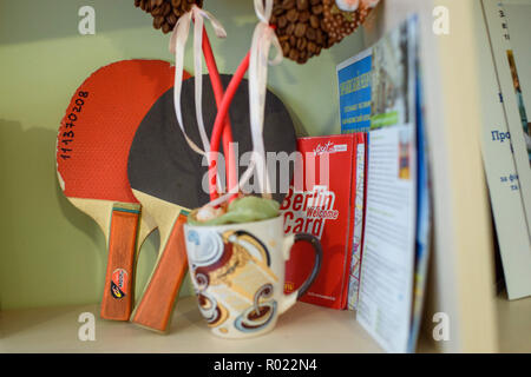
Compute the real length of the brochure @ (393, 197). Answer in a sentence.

Physically, the brochure @ (393, 197) is about 25.8cm in length.

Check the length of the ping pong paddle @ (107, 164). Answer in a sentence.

Along its longest axis, the ping pong paddle @ (107, 164) measures 24.4cm.

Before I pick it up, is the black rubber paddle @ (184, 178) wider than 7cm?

yes

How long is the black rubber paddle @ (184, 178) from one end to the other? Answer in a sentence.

Based on the photo, the length of the black rubber paddle @ (184, 178) is estimated at 25.1cm.

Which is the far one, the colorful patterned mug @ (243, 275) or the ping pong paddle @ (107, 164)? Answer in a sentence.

Measured from the camera, the farther of the colorful patterned mug @ (243, 275) and the ping pong paddle @ (107, 164) is the ping pong paddle.

